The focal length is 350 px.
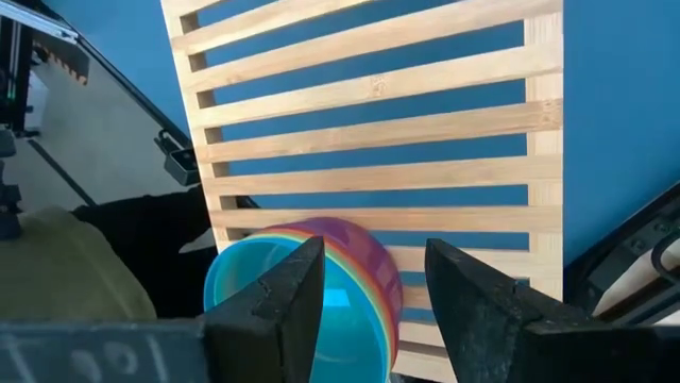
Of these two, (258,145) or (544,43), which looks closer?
(544,43)

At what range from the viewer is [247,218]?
0.898ft

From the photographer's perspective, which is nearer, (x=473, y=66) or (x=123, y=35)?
(x=473, y=66)

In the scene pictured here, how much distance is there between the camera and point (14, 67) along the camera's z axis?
62.8 centimetres

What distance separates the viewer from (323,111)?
0.233 metres

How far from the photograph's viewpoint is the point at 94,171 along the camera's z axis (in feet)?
6.852

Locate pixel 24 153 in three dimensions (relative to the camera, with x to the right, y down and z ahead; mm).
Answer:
(-2226, -285, 2384)

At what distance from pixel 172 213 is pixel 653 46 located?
2.900 ft

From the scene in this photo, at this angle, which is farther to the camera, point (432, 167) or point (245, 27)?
point (245, 27)

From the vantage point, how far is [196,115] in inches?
10.54

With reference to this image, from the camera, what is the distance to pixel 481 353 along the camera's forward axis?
73 millimetres

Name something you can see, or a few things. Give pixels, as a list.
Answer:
- stacked teal bowl (342,328)

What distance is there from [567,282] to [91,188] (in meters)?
2.555

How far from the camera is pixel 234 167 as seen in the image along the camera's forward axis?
271mm

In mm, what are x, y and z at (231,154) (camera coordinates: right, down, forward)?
(-86, -30, 264)

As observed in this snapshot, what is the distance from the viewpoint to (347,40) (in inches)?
8.00

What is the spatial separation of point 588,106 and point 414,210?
20.8cm

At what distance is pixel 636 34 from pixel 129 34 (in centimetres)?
60.9
